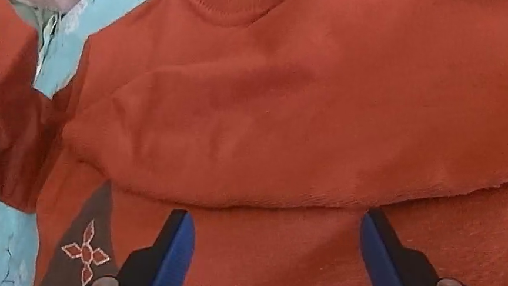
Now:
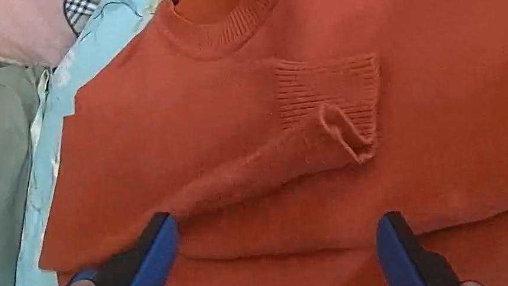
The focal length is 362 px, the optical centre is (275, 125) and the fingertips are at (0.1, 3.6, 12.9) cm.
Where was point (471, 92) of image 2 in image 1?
[466, 87]
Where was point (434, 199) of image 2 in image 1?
[418, 173]
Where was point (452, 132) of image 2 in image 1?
[443, 118]
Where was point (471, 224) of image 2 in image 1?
[448, 198]
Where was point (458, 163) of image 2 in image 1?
[444, 145]
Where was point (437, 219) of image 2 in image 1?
[418, 190]
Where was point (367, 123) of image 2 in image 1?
[368, 100]
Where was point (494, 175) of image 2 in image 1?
[475, 159]
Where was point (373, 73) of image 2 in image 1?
[381, 58]
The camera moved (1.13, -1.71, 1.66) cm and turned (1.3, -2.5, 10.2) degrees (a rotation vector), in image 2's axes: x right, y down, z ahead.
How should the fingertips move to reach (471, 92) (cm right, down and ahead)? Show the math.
Match in image 1: (466, 87)
Lens distortion: too large to triangulate
Depth: about 13.9 cm
Right of the camera: about 8.5 cm
Down from the camera: about -1.4 cm
Offset = (right, down, depth) - fingertips = (8.5, -1.4, 13.9) - (0.1, 3.6, 12.9) = (8.4, -5.0, 1.0) cm
Between the fingers? no
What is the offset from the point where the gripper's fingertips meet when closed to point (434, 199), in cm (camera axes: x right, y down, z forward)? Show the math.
Match in image 1: (418, 173)
Lens distortion: too large to triangulate
Depth: about 13.5 cm
Right of the camera: about 6.5 cm
Down from the camera: about 3.0 cm
Offset = (right, down, depth) - fingertips = (6.5, 3.0, 13.5) - (0.1, 3.6, 12.9) = (6.4, -0.6, 0.6) cm
Between the fingers? no
